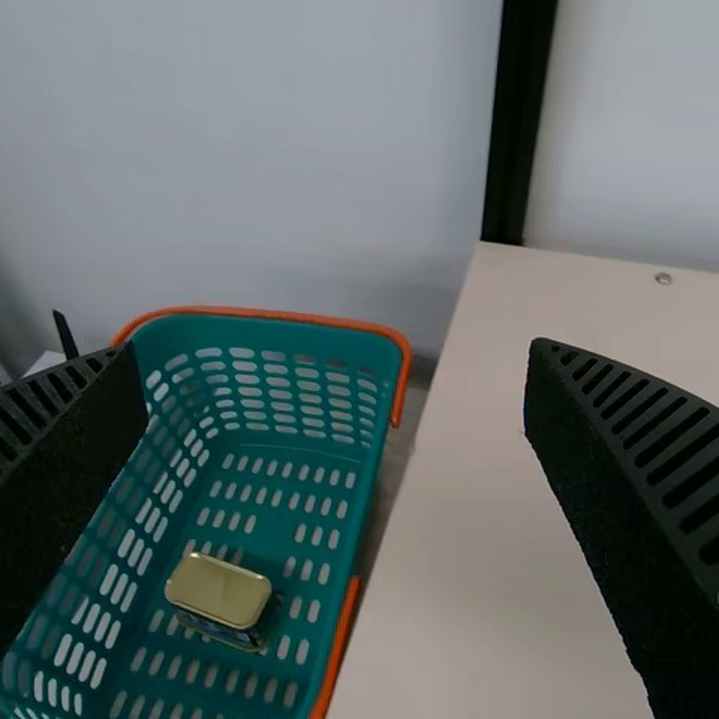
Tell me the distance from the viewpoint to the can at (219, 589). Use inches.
Approx. 19.8 in
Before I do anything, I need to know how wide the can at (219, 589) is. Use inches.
Approx. 2.5 in
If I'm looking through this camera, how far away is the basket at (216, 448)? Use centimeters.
Approx. 66.3 cm
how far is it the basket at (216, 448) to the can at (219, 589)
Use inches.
Approx. 7.6 in
